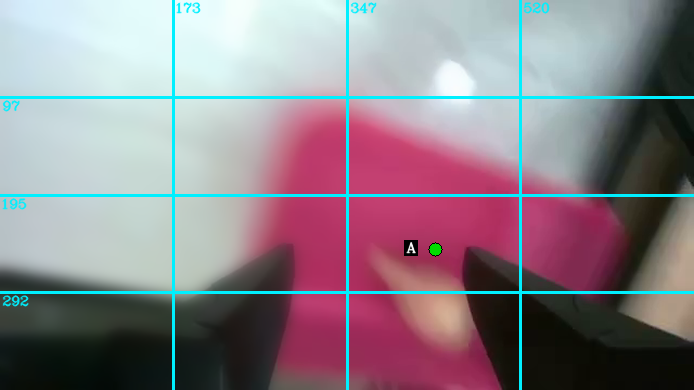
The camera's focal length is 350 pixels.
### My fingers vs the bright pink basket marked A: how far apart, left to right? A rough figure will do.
Right: 2 in

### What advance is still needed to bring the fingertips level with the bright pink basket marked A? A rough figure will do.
5 in

